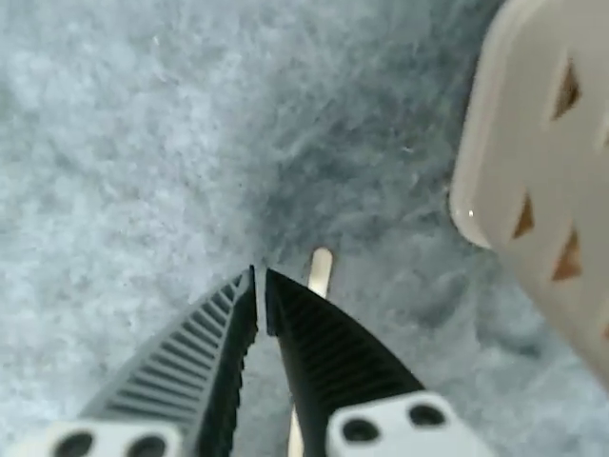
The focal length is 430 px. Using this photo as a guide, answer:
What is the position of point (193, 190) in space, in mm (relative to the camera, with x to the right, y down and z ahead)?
(-28, -8, 116)

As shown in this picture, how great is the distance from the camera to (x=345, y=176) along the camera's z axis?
11.1cm

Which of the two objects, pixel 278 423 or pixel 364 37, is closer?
pixel 364 37

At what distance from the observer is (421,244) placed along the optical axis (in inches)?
4.71

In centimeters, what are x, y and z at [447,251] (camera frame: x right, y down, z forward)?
(4.1, 0.8, 12.0)

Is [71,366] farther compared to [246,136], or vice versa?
[71,366]

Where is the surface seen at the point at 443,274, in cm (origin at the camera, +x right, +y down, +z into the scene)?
(4.2, 1.5, 12.4)

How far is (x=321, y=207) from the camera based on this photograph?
0.380 ft

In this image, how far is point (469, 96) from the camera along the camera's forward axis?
10.0 cm

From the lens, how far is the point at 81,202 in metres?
0.120

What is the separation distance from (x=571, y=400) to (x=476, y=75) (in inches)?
4.62

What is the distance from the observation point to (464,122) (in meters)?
0.102

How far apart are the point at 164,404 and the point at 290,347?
31mm

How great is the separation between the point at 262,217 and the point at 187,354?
0.042m

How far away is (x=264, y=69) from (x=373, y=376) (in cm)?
7.0

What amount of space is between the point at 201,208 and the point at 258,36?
4.7 centimetres

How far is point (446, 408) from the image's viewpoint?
0.247ft

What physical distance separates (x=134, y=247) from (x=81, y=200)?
0.063 feet

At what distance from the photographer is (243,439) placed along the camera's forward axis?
169mm

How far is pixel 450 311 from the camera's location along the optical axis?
0.131 m

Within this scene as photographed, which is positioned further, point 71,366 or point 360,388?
point 71,366
